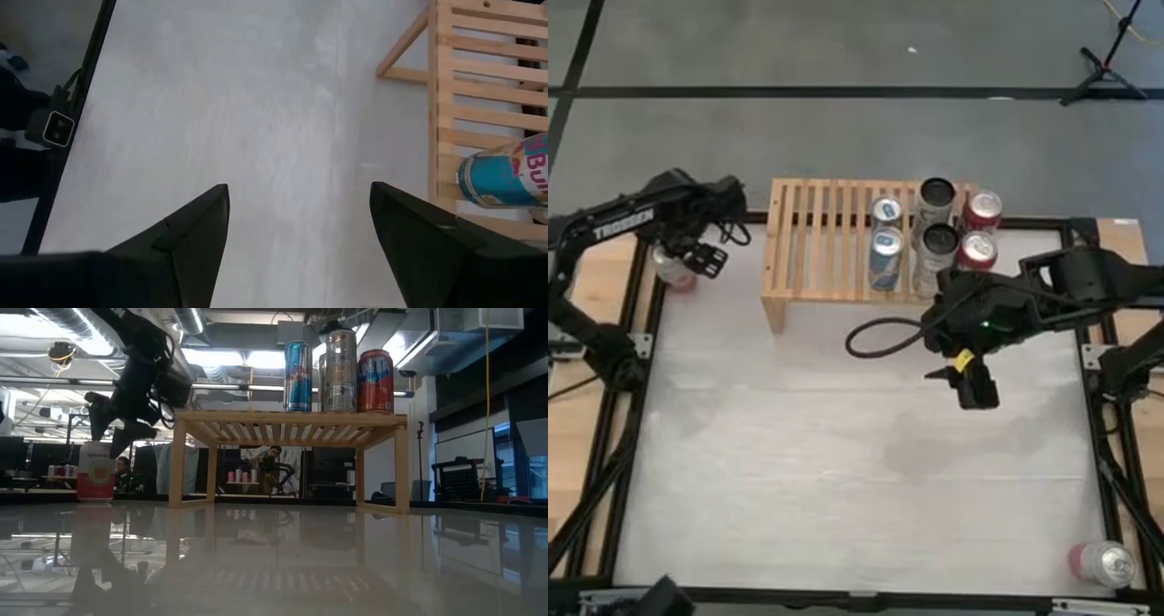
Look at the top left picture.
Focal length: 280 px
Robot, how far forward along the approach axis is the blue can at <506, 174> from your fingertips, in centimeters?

Approximately 9.1 cm

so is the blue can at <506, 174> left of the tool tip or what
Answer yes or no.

No

